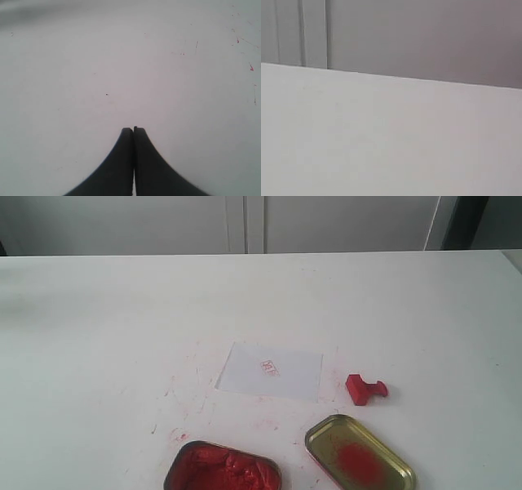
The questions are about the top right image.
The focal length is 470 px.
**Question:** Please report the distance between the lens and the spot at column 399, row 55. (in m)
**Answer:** 0.959

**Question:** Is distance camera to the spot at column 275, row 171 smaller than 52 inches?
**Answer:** yes

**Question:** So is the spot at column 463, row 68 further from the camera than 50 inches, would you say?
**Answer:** no

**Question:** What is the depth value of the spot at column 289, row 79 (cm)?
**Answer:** 73.5

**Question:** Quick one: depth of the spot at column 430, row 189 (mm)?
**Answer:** 528

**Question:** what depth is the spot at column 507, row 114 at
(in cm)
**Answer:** 67.8

